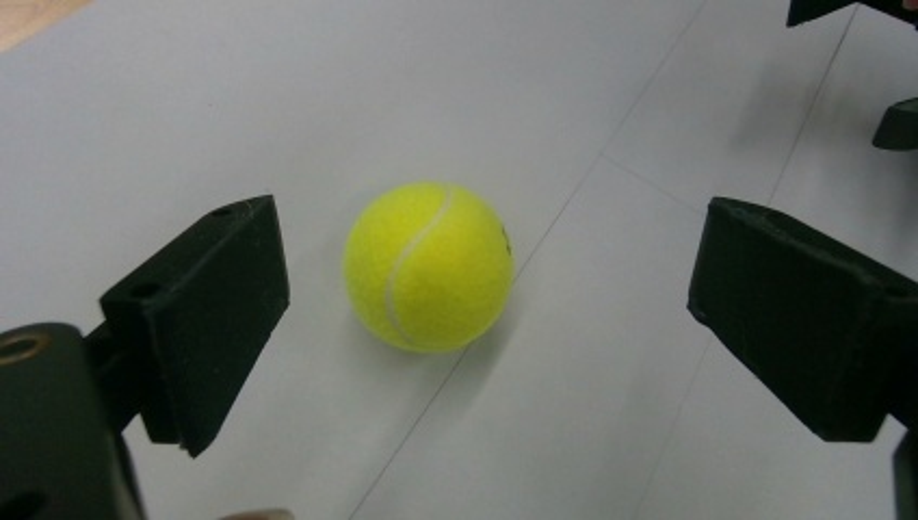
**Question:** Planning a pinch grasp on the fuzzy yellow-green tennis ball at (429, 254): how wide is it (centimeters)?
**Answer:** 6.1

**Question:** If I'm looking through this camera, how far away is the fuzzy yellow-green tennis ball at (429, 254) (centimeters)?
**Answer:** 15.7

